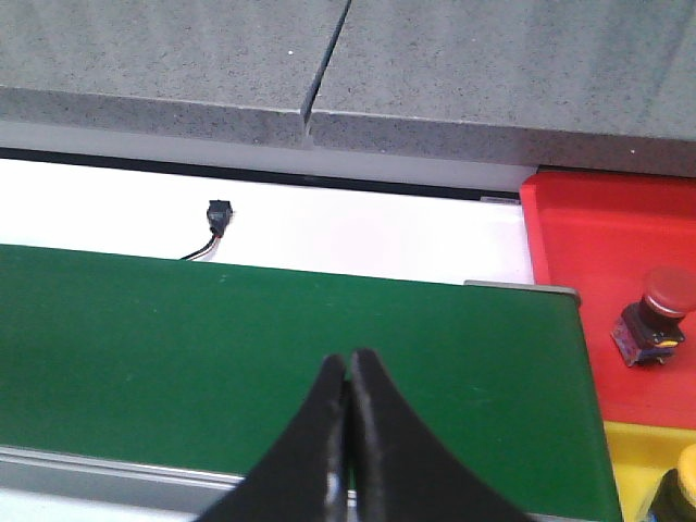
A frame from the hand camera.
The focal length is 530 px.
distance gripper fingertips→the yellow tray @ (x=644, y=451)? Around 32.0 centimeters, I'd say.
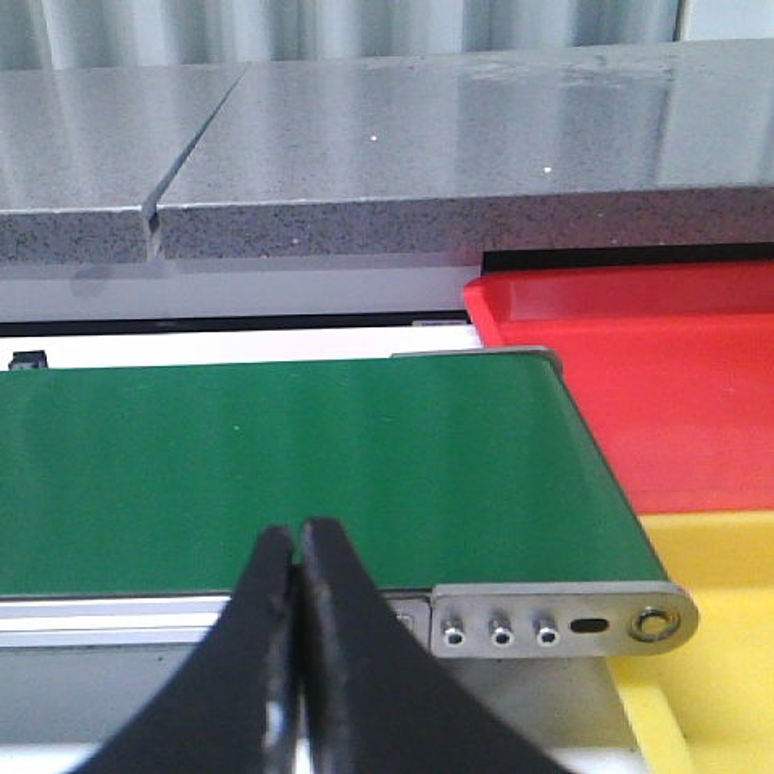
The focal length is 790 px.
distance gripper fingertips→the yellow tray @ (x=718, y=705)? Around 24.2 centimeters, I'd say.
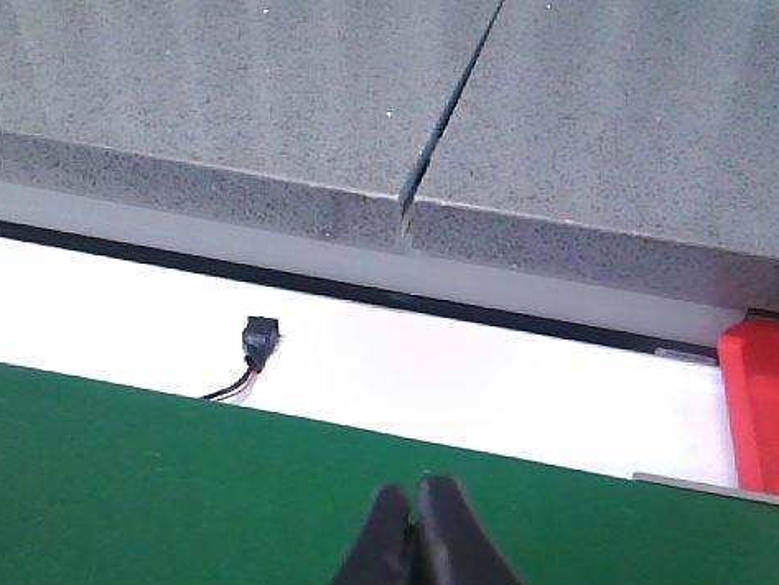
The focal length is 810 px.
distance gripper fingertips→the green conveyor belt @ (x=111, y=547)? Around 25.2 centimeters, I'd say.
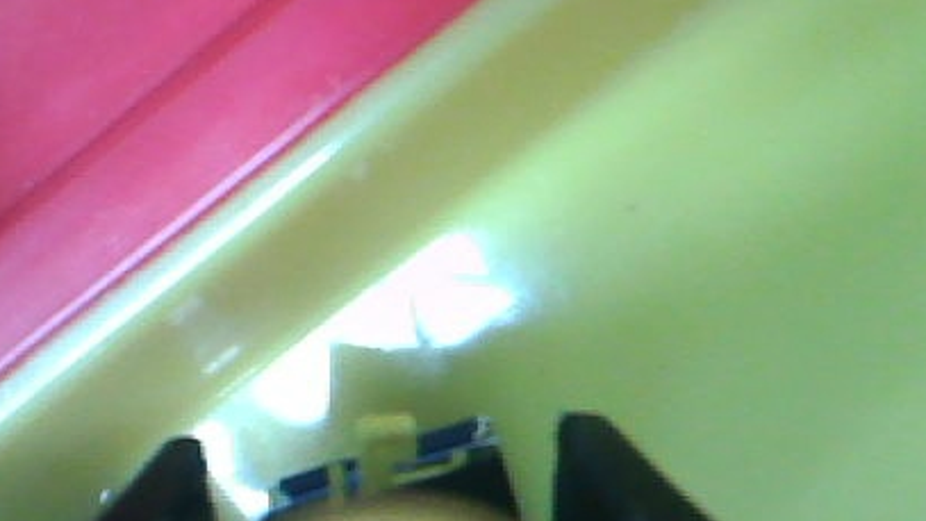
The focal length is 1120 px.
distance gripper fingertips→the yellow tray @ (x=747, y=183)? Around 6.7 centimeters, I'd say.
